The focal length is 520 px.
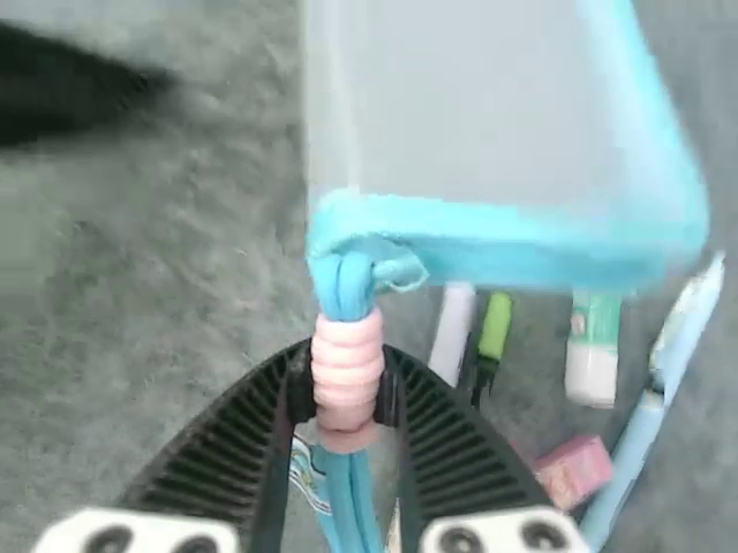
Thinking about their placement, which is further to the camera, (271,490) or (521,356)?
(521,356)

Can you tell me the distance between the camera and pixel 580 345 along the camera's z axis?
220 millimetres

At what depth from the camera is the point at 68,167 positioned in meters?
0.207

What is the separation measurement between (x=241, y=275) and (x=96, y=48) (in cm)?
10.9

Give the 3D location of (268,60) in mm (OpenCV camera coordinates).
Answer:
(-48, -92, 222)

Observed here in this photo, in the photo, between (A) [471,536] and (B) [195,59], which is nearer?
(A) [471,536]

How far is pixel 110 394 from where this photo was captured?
0.666 feet

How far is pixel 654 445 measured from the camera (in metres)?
0.232

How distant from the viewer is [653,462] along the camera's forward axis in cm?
23.1

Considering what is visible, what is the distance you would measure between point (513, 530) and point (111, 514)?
0.193 feet

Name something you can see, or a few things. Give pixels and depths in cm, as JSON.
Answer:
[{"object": "white pen", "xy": [452, 328], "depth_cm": 21.6}, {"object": "white-green tube", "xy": [594, 347], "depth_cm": 21.6}, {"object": "green marker", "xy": [495, 328], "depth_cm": 22.0}, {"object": "pink eraser", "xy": [573, 467], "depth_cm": 21.2}]

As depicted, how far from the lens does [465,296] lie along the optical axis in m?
0.220

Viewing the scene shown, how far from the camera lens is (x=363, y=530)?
13.6 cm

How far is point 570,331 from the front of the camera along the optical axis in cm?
23.1

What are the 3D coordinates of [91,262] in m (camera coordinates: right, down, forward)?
(-0.114, -0.006, 0.205)

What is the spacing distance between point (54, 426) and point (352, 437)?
0.463ft

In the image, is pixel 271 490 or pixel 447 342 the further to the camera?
pixel 447 342

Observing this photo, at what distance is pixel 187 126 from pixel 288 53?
5.3 cm
